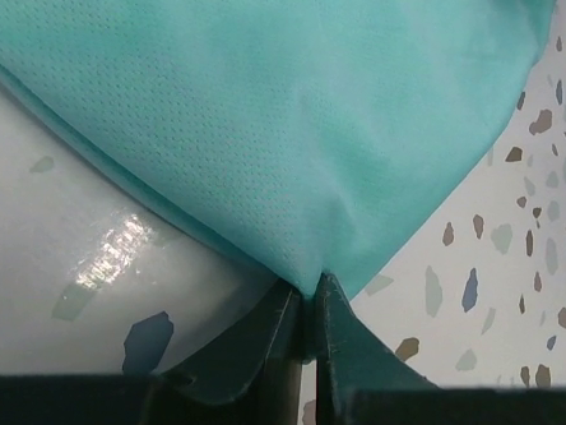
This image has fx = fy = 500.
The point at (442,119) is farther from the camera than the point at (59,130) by 2.4 inches.
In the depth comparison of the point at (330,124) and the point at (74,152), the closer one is the point at (74,152).
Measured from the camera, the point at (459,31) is 7.3 inches away.
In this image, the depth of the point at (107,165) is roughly 4.7 inches.
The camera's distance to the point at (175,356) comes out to 5.2 inches.
